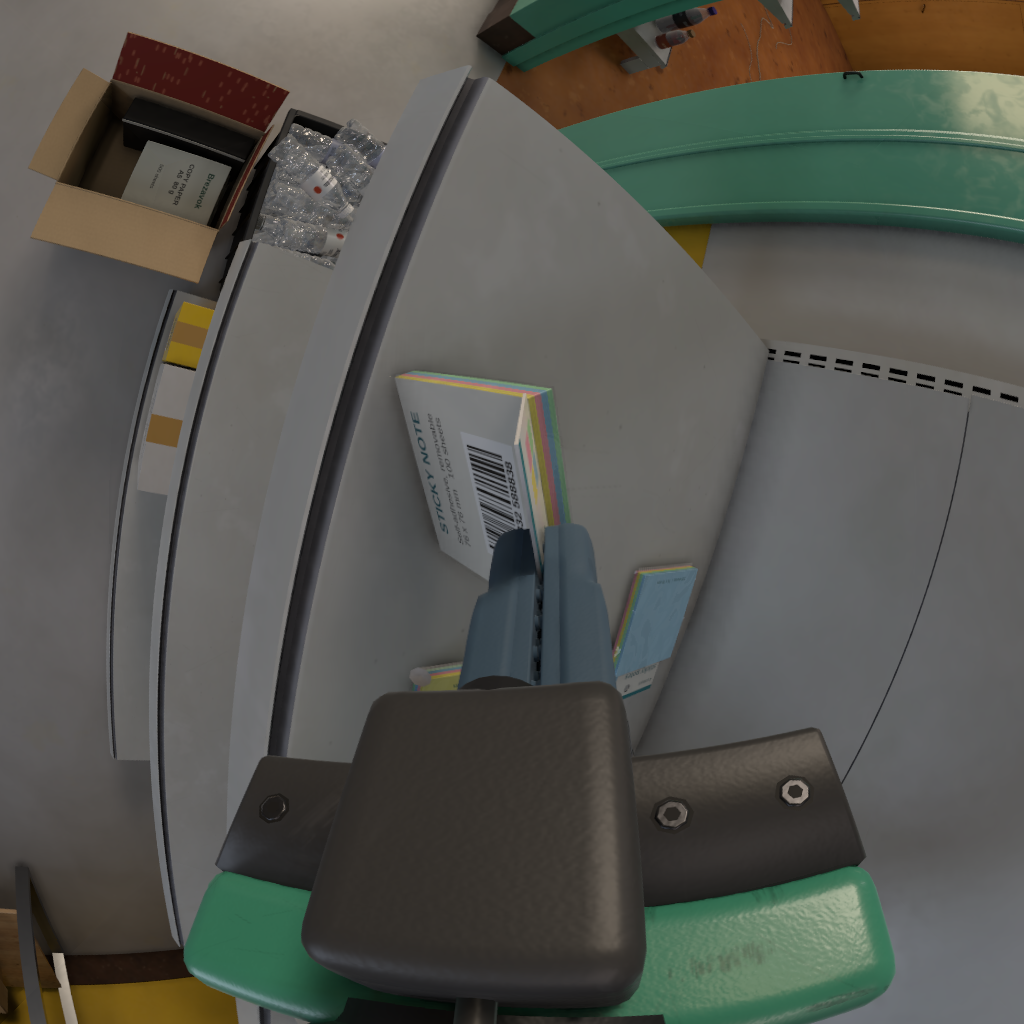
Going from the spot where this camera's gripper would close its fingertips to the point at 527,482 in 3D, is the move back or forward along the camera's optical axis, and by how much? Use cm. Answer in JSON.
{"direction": "back", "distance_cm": 2.6}

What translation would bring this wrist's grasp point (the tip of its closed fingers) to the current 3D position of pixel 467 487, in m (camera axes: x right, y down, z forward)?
(-0.023, -0.019, 0.044)

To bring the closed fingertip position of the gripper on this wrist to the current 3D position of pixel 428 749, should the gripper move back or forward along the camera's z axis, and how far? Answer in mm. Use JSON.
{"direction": "back", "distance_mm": 86}

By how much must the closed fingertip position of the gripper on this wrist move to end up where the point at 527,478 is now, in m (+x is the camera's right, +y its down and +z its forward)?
(-0.005, -0.018, -0.025)

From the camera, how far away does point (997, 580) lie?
0.238 meters

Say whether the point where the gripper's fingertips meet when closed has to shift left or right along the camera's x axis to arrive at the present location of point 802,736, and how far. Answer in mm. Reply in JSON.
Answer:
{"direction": "right", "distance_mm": 27}

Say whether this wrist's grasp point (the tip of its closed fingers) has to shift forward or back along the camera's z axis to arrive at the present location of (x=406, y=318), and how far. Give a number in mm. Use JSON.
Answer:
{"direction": "forward", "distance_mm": 54}

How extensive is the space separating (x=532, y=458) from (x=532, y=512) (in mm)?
19

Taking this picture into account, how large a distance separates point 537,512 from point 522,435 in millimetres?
20

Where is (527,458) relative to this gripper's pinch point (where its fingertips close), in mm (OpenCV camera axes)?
(-5, -22, -20)

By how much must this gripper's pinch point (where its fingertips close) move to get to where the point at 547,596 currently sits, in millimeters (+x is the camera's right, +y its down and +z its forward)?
(-2, 5, -28)

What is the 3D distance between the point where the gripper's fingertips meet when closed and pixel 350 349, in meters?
0.106

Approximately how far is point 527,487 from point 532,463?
0.018 m

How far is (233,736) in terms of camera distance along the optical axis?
20.3 centimetres

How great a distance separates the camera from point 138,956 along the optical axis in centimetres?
113.5

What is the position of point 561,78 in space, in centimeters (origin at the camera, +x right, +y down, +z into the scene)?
(18.4, -160.9, 142.2)

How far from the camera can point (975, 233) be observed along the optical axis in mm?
306

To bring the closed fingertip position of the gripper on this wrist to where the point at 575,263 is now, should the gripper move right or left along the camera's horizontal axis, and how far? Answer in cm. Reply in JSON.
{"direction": "right", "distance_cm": 2.2}

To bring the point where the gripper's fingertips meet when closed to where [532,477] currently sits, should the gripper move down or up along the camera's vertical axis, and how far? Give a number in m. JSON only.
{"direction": "up", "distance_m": 0.019}

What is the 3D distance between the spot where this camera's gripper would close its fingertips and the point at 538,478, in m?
0.020
